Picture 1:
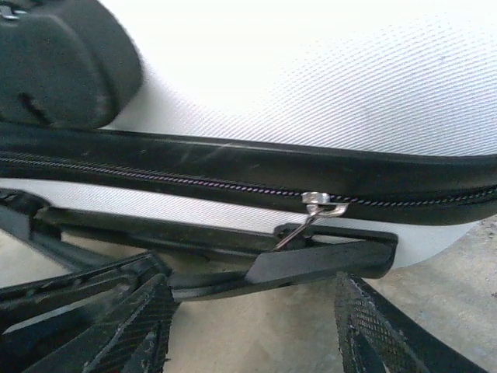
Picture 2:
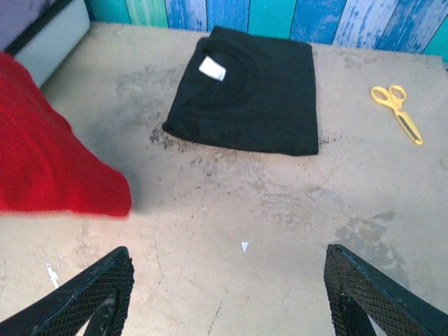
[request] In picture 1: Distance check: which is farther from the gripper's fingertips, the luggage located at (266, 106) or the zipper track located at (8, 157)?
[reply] zipper track
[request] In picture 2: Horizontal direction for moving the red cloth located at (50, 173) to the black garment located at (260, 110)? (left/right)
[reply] right
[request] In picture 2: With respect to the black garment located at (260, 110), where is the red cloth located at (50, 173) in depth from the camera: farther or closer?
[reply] closer
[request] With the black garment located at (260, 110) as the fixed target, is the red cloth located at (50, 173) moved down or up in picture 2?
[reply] up
